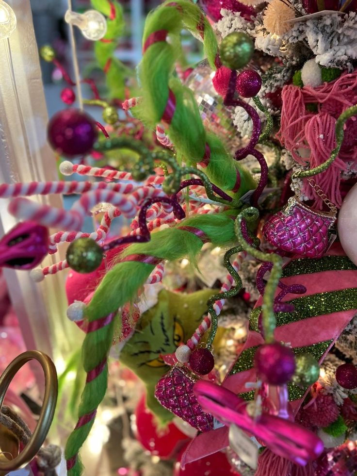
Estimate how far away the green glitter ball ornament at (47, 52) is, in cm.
81.0
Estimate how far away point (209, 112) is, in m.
0.650
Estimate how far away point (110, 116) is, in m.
0.832
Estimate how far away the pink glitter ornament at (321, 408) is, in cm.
60.5
